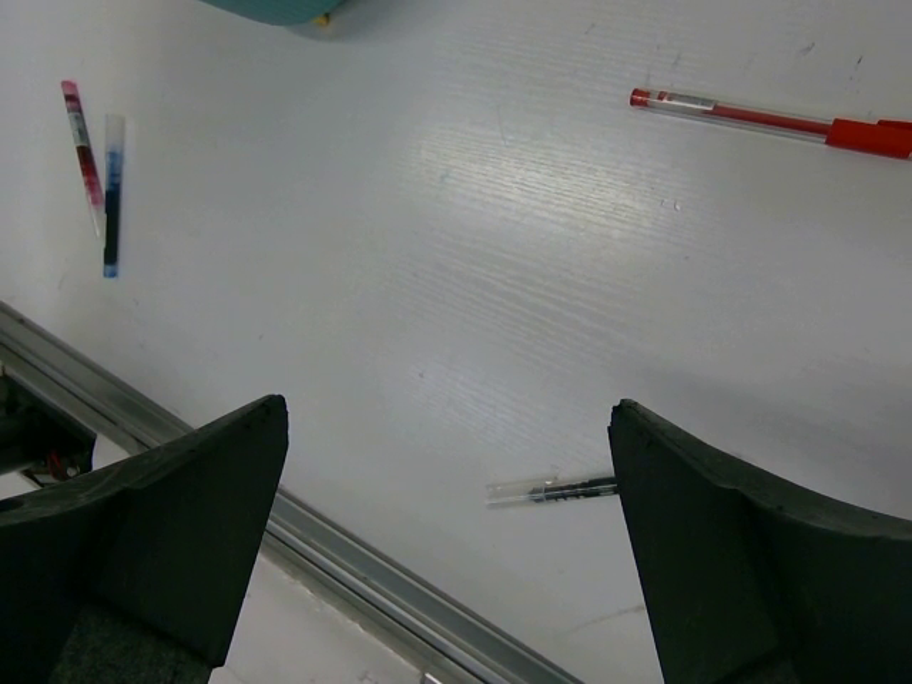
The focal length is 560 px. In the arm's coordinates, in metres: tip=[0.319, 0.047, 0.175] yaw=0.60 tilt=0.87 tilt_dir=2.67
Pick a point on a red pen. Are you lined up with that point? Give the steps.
Red pen: at (888, 138)
Spot straight below the gripper: (613, 339)
Error right in the image ≈ 0.107 m
Error up in the image ≈ 0.088 m
Image right, in the arm's axes = (cos(yaw), sin(yaw)) = (cos(0.60), sin(0.60)) = (0.825, 0.565)
Image up, in the arm's axes = (-sin(yaw), cos(yaw)) = (-0.565, 0.825)
Move = error right × image right + error up × image up = 0.107 × (0.825, 0.565) + 0.088 × (-0.565, 0.825) = (0.039, 0.133) m
Goal = tip + move = (0.319, 0.047) + (0.039, 0.133) = (0.358, 0.180) m
Distance to move = √(0.039² + 0.133²) = 0.139 m
Lined up (within 0.02 m)? 0.139 ≥ 0.02, so no
